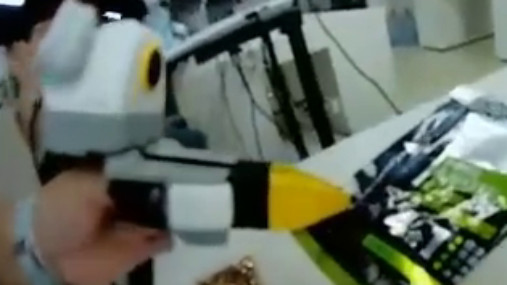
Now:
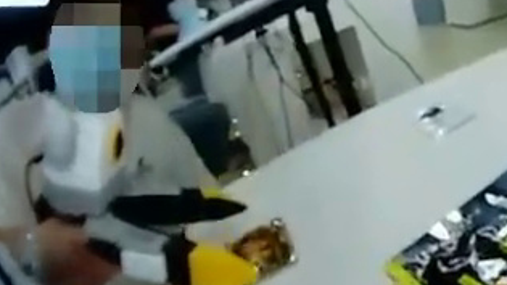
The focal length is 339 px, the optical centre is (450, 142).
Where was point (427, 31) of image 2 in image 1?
[400, 54]
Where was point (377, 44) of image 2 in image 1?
[350, 67]
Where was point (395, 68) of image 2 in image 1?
[367, 91]
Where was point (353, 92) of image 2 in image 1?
[324, 115]
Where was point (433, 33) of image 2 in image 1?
[406, 56]
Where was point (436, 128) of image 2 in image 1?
hidden
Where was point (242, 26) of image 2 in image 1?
[215, 47]
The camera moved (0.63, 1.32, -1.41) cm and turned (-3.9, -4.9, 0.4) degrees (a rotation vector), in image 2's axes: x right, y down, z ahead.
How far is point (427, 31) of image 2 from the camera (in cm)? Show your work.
Match in image 1: (400, 54)
Lens distortion: small
Without the rotation = (400, 54) rotated by (3.9, 4.9, -0.4) degrees = (428, 30)
Disparity in x = 428 - 427 = 1 px, too small to triangulate
Depth ≈ 367.5 cm
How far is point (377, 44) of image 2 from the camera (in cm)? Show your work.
Match in image 1: (350, 67)
Lens distortion: too large to triangulate
Depth ≈ 192.8 cm
